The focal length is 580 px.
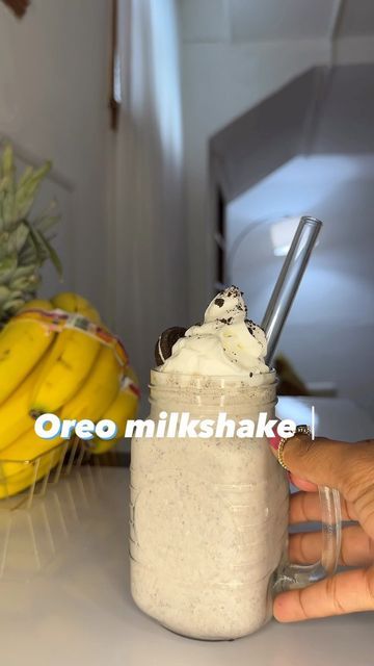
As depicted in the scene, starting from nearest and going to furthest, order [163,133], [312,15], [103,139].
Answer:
[103,139]
[163,133]
[312,15]

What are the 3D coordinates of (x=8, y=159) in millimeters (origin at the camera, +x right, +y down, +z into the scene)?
(-207, -201, 671)

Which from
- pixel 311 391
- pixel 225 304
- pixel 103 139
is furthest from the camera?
pixel 311 391

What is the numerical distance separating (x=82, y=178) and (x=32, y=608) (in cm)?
103

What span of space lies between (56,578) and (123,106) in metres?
1.38

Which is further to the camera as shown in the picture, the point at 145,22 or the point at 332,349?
the point at 332,349

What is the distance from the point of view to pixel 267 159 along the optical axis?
3.94 meters

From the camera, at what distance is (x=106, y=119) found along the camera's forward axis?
1450mm

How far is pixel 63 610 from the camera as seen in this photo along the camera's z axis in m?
0.38

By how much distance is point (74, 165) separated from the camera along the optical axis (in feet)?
3.97

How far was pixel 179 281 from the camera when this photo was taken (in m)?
2.32

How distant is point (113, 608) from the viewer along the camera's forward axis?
38cm

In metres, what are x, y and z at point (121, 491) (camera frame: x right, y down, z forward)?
(-0.07, 0.17, 0.63)

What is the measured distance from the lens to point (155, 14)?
177cm

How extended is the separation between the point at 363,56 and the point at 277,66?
1.21 ft

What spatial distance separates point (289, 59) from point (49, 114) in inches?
69.2

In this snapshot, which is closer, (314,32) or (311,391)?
(314,32)

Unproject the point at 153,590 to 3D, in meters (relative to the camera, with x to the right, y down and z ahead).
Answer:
(-0.02, 0.16, 0.36)

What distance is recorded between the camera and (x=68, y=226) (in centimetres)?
117

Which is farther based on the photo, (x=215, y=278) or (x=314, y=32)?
(x=215, y=278)

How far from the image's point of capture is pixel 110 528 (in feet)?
1.73

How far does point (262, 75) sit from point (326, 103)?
69 cm

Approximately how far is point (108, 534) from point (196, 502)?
20cm
